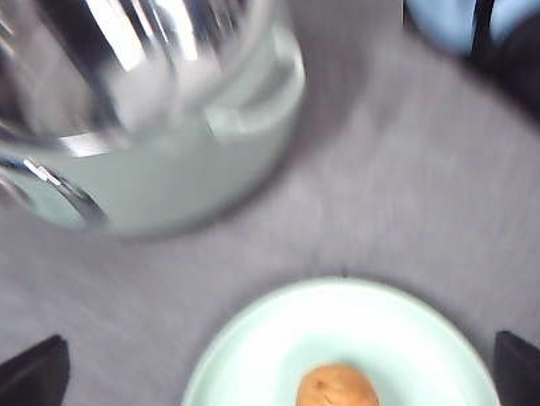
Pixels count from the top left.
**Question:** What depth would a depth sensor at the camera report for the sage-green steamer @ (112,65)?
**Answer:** It's 50.2 centimetres away.

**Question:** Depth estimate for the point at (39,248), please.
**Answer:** 48.5 centimetres from the camera.

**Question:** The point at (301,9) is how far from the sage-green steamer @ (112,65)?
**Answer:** The distance is about 17.9 centimetres.

